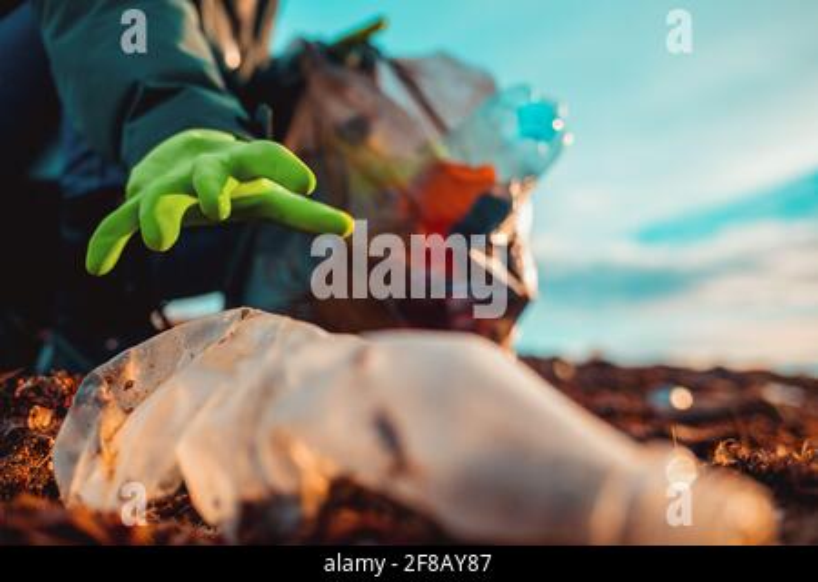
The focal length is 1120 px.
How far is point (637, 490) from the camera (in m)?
0.467
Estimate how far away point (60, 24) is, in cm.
100.4
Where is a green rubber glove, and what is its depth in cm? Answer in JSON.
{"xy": [209, 193], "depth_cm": 69.3}
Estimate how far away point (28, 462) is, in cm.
64.5
